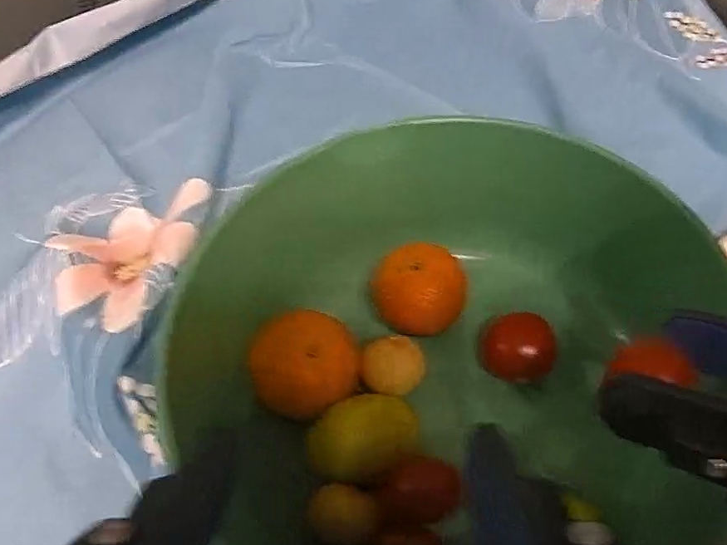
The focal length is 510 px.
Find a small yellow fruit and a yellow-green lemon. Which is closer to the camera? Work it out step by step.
Small yellow fruit: at (394, 364), depth ≈ 20.5 cm
Yellow-green lemon: at (362, 438), depth ≈ 17.8 cm
Comparison: 17.8 < 20.5
Answer: yellow-green lemon
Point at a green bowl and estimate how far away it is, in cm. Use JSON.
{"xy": [531, 177], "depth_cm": 21.3}
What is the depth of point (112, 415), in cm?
20.0
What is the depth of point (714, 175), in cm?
30.0
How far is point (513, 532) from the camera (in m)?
0.079
